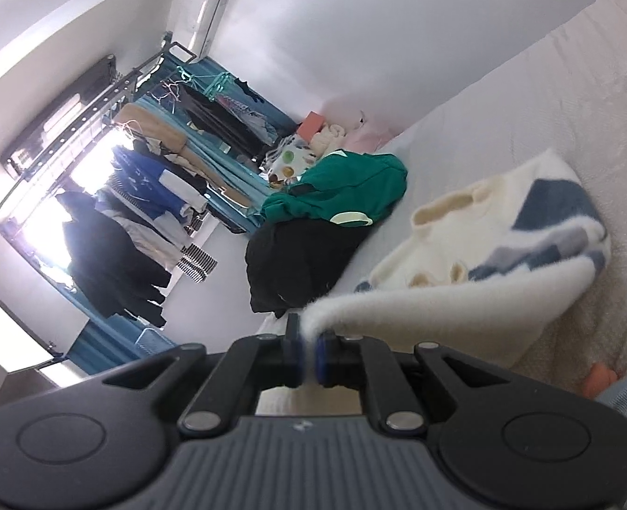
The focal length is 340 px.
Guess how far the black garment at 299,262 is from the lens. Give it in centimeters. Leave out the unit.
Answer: 88.7
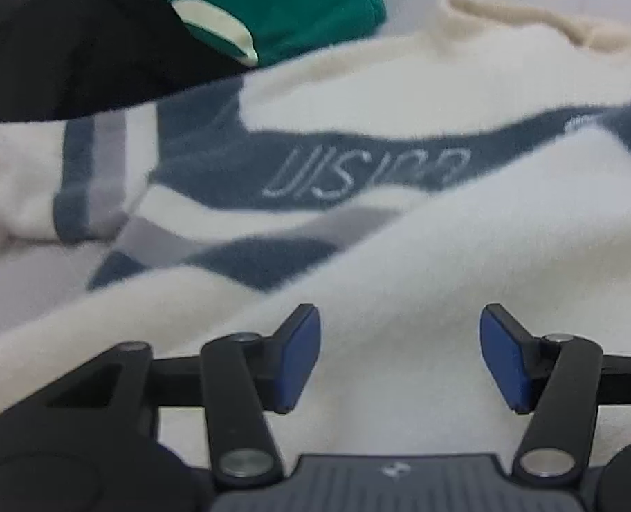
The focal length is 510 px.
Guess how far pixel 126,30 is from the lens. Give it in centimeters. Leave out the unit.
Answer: 47.5
